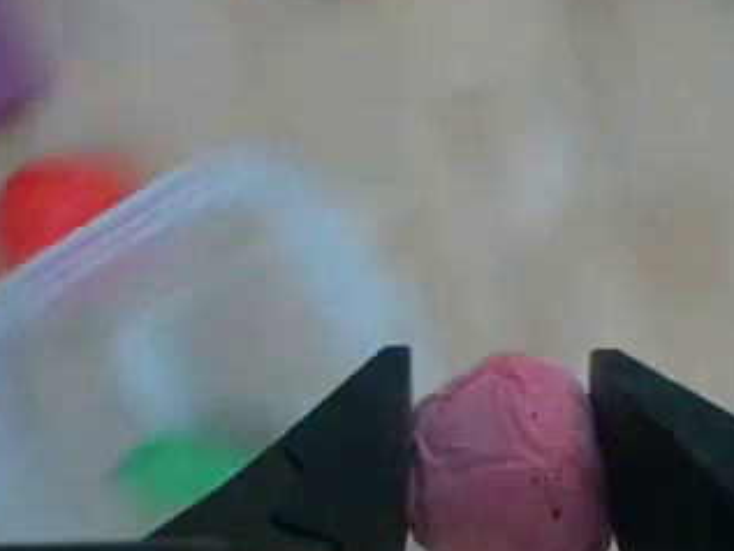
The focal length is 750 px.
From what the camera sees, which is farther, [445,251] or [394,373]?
[445,251]

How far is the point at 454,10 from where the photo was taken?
27.3 centimetres

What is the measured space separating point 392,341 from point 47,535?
21.0 centimetres

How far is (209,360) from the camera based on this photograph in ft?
1.104

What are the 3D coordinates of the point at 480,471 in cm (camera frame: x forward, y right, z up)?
(9.8, 1.5, -2.5)

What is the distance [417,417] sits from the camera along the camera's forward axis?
104 mm

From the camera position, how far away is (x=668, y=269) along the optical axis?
263 millimetres

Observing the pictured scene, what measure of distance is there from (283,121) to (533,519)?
237 millimetres

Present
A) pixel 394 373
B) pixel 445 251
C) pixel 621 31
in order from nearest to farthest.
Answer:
pixel 394 373 < pixel 621 31 < pixel 445 251

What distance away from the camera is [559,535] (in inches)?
3.69

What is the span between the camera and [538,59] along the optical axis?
0.266 m

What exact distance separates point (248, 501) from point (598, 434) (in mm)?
52

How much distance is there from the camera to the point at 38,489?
391 mm

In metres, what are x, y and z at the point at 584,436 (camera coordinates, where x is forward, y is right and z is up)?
(0.099, 0.029, -0.021)

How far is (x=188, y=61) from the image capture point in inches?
12.36

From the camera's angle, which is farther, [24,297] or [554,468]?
[24,297]

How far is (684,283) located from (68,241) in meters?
0.235

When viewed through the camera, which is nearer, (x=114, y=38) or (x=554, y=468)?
(x=554, y=468)

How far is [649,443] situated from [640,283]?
0.198 metres

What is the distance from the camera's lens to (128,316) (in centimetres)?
34.8

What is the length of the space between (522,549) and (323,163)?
0.757 feet

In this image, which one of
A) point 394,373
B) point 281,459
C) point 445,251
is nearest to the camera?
point 281,459

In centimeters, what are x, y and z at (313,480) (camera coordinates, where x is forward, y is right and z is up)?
(6.8, -0.4, -1.8)
